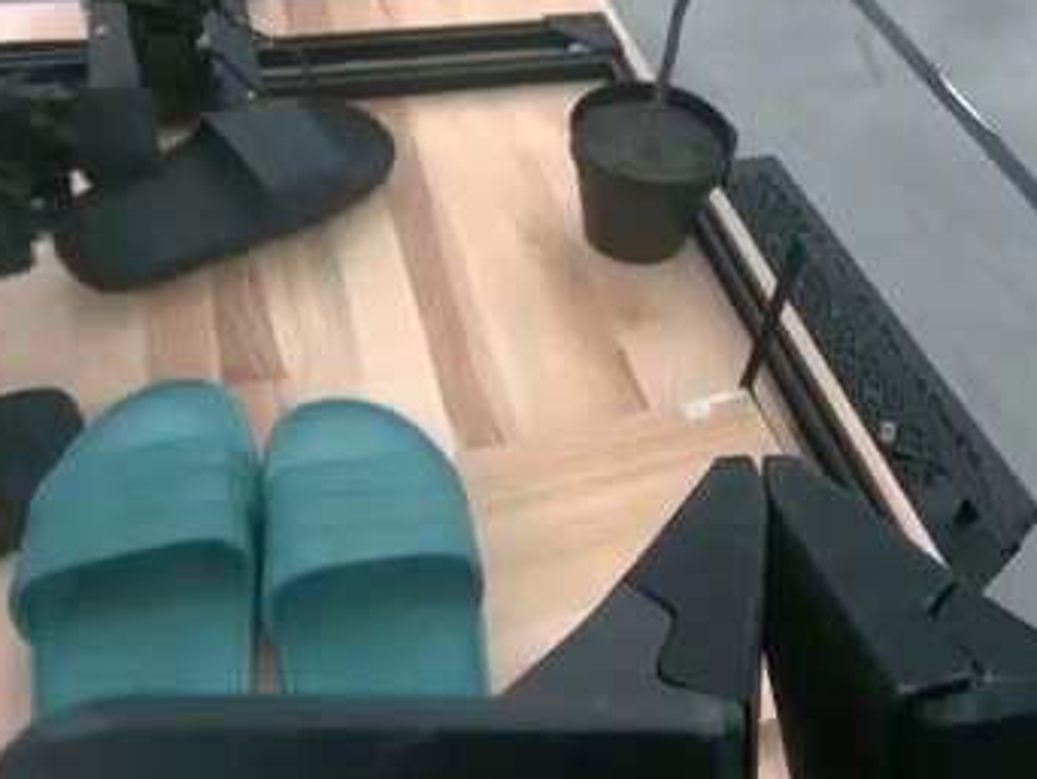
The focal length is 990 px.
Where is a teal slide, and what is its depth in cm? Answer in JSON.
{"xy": [374, 580], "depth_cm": 44.2}
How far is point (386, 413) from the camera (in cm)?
53.8
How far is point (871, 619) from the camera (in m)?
0.07
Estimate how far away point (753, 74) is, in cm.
258.1
